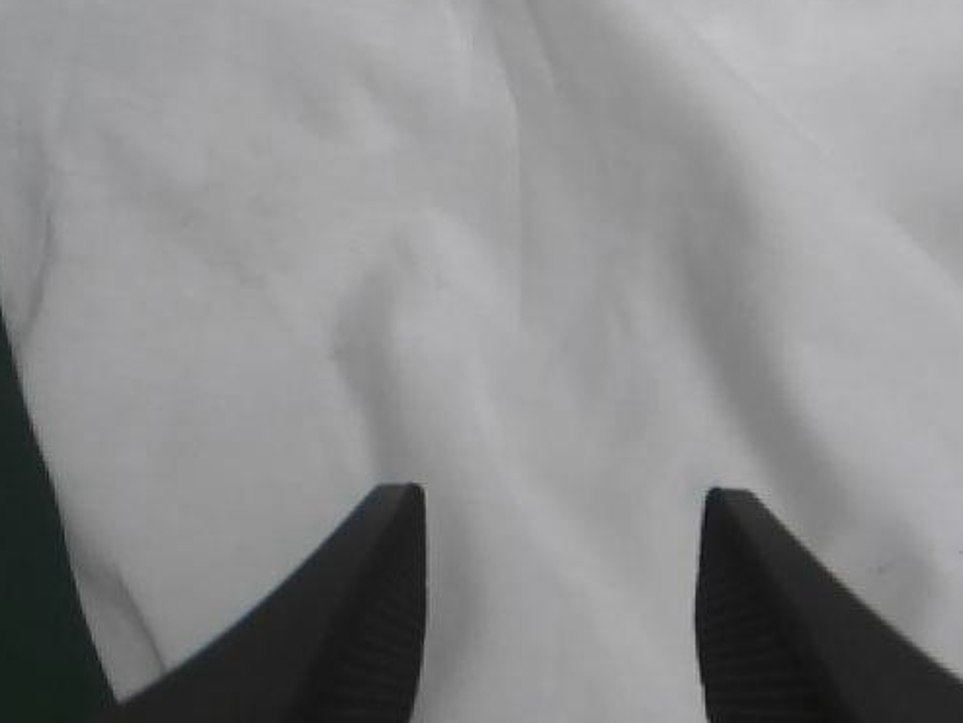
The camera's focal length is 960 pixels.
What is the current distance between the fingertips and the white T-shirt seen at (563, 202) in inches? 5 in.
